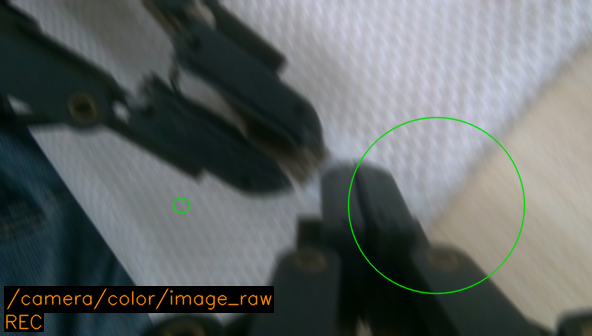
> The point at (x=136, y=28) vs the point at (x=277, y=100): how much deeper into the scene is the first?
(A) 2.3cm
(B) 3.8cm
(B) 3.8cm
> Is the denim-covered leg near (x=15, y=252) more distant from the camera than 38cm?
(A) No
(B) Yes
(A) No
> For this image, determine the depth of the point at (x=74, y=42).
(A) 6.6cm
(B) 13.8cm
(B) 13.8cm
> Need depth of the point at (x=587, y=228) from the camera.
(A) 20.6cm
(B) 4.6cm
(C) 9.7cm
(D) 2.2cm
(C) 9.7cm
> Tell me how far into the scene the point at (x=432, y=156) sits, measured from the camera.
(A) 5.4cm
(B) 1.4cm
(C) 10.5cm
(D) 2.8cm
(C) 10.5cm
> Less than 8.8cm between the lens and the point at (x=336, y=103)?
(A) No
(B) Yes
(A) No
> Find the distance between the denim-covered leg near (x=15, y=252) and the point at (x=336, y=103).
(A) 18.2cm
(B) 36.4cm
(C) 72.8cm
(A) 18.2cm
